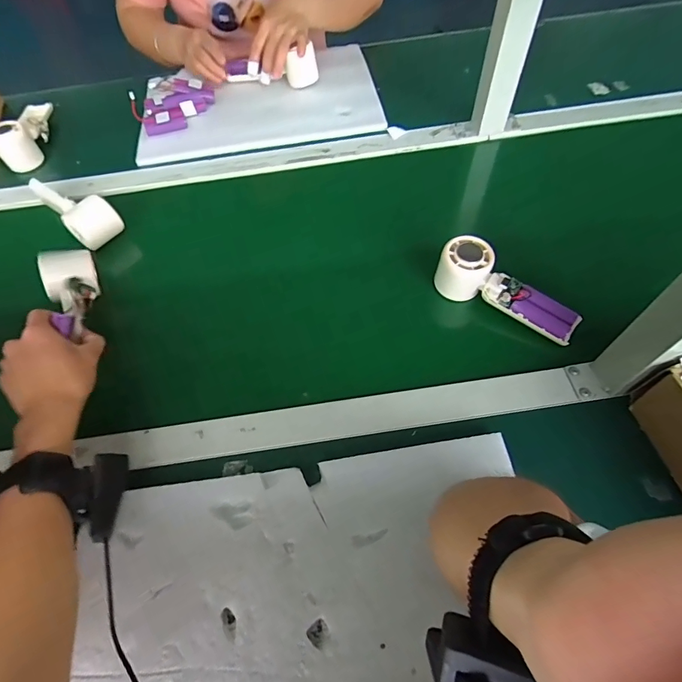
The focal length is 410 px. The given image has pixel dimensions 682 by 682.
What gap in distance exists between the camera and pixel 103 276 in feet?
1.97

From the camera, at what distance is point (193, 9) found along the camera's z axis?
0.85m

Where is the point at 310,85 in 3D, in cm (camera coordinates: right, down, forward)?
(-5.5, -44.8, 74.5)

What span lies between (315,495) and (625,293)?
1.861 ft

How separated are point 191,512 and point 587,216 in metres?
0.71

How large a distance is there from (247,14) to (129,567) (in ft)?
3.21

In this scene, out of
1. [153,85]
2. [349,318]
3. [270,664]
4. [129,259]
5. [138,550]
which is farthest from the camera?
[153,85]

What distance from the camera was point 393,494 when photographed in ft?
1.24

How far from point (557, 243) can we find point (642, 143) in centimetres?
28.8

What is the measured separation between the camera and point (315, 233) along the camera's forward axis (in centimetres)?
72.9

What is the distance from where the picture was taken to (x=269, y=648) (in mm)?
313

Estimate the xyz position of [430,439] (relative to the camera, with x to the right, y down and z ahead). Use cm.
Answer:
(8.7, 9.7, 40.1)

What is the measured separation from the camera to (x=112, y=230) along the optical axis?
567mm

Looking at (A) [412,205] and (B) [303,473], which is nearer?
(B) [303,473]

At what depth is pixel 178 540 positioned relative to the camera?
14.07 inches

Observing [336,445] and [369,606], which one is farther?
[336,445]

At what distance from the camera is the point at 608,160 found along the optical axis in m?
0.58

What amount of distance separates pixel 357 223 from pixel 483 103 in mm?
253

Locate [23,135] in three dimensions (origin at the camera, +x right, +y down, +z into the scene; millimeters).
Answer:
(-499, -322, 649)

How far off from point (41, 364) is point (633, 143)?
0.70 meters

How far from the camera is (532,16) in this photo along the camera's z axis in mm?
524

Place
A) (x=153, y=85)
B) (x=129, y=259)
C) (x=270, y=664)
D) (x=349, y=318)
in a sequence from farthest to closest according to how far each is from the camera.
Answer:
(x=153, y=85), (x=129, y=259), (x=349, y=318), (x=270, y=664)

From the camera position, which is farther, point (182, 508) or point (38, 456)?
point (182, 508)
